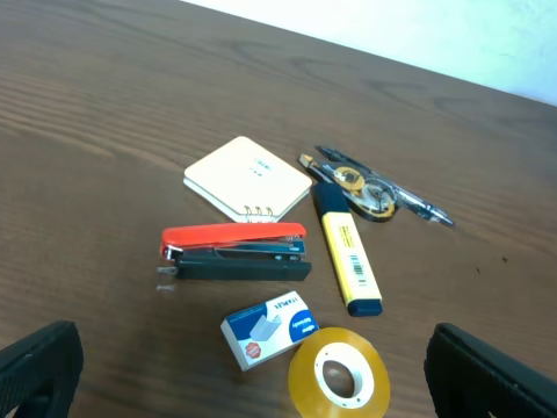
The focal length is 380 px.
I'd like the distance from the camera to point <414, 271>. approx. 30.8 centimetres
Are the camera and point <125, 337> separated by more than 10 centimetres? yes
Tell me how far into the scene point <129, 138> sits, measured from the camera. approx. 31.5 centimetres
